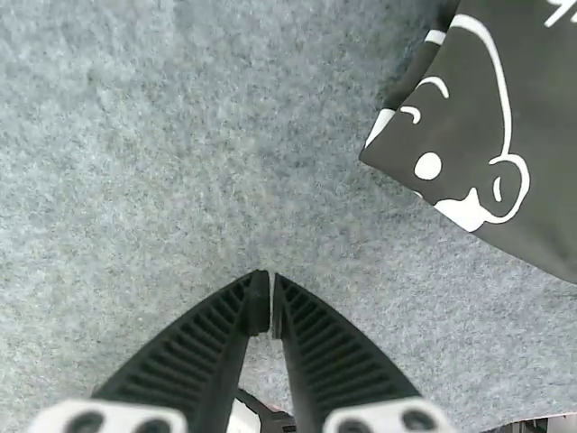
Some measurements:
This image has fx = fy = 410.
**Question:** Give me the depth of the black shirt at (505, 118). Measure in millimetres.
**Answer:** Around 164 millimetres.

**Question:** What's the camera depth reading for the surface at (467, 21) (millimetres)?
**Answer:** Around 153 millimetres.

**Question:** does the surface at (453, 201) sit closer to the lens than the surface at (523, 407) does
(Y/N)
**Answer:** Y.

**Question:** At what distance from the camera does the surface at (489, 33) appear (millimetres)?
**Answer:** Around 154 millimetres.

